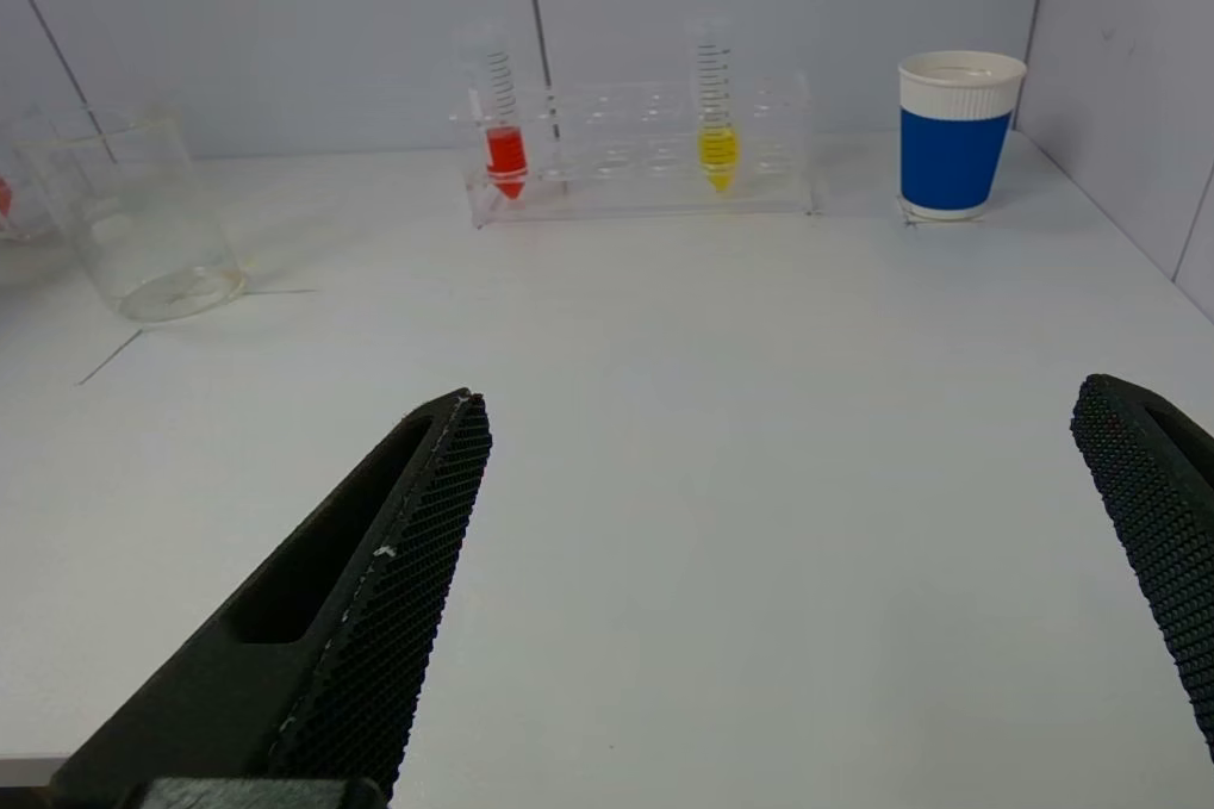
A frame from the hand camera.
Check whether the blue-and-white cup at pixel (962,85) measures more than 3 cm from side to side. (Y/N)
Y
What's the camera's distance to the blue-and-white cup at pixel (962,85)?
45.4 cm
